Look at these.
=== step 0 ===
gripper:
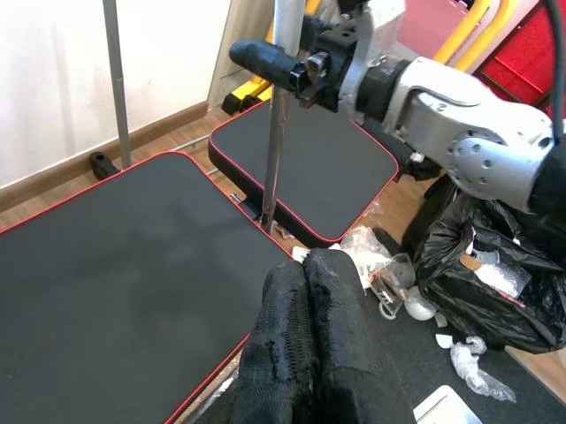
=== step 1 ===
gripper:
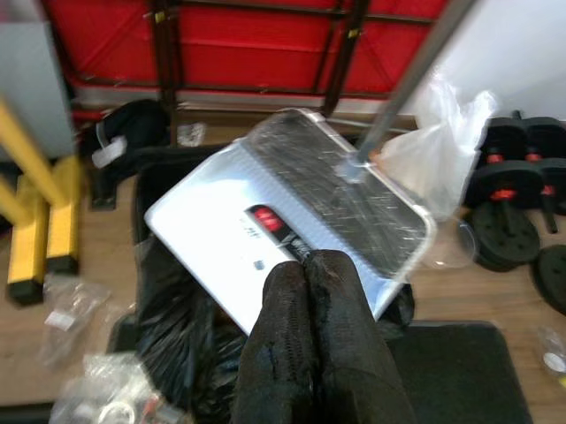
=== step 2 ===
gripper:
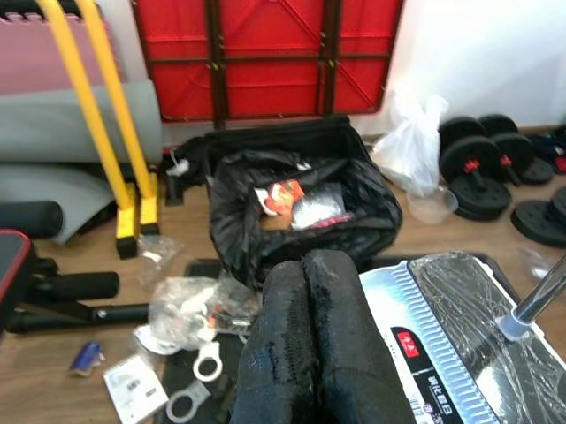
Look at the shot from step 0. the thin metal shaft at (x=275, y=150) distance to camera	430mm
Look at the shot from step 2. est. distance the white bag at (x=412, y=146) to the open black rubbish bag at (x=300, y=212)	541mm
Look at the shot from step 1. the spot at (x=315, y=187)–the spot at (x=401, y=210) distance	95mm
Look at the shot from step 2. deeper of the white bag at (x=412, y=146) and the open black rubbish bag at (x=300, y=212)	The white bag
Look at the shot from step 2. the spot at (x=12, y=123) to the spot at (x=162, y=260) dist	534mm
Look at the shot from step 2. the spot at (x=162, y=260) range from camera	1020mm
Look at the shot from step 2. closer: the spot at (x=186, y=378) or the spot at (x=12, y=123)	The spot at (x=186, y=378)
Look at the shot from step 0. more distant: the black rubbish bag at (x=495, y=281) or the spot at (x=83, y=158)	The black rubbish bag at (x=495, y=281)
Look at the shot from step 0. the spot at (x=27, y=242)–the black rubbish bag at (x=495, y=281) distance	1207mm
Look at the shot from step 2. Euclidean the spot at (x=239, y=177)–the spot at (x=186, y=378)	539mm
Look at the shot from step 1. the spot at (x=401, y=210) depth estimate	378mm
